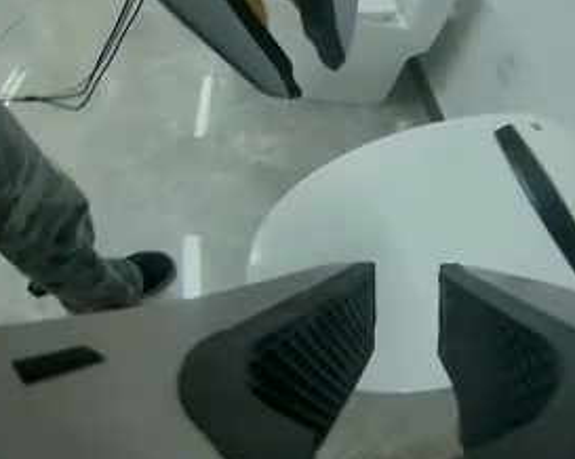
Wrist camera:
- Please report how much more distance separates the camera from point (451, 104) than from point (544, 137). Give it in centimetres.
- 50.9 centimetres.
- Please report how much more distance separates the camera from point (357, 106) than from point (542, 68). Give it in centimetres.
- 58.5 centimetres.
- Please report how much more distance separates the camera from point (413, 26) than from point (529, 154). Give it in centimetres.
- 31.2 centimetres.
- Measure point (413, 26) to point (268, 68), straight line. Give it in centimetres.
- 87.6 centimetres.
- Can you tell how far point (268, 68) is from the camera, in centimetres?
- 13.1 centimetres.
